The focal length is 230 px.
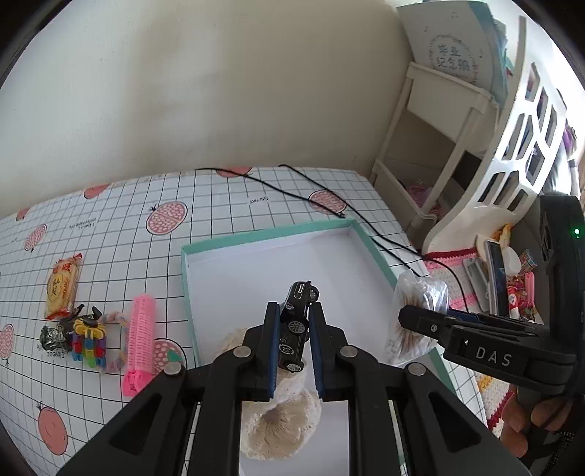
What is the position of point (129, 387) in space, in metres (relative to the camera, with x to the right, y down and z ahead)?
(-0.139, 0.116, 0.128)

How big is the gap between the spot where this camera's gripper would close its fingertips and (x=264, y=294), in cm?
11.4

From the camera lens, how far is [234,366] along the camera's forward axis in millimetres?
69

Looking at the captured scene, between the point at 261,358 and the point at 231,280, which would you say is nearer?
the point at 261,358

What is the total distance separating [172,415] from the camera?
0.149 feet

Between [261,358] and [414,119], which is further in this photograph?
[414,119]

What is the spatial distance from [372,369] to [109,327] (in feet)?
0.852

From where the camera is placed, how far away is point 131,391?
0.417 ft

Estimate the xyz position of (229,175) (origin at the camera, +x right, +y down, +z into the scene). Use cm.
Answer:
(-11.1, -13.6, 37.3)

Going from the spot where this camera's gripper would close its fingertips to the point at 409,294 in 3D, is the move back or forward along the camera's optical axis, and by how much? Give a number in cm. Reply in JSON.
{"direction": "forward", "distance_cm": 2.3}

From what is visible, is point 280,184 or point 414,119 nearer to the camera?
point 280,184

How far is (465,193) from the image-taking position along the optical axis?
9.19 inches

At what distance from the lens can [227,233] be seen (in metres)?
0.291

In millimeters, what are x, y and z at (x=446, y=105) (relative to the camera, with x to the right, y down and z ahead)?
(278, -262, 264)

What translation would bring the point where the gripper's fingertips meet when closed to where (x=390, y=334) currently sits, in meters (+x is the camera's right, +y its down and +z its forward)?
(0.083, 0.034, 0.036)

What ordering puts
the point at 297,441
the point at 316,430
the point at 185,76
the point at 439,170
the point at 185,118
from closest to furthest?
the point at 297,441 < the point at 316,430 < the point at 185,76 < the point at 185,118 < the point at 439,170

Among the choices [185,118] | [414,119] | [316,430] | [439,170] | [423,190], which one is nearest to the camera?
[316,430]

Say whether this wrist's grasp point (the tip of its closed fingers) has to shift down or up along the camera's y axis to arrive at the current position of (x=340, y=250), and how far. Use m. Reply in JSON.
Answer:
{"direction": "up", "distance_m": 0.037}

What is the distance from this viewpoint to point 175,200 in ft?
1.034

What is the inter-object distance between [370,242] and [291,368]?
207mm

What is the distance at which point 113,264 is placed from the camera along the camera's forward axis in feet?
0.742

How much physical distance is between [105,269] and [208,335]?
17.4cm

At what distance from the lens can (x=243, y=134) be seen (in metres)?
0.413

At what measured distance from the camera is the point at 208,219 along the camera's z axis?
0.300 m

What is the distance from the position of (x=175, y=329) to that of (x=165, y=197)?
222 mm

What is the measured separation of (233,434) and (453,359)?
0.106 metres

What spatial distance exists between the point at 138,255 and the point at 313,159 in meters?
0.422
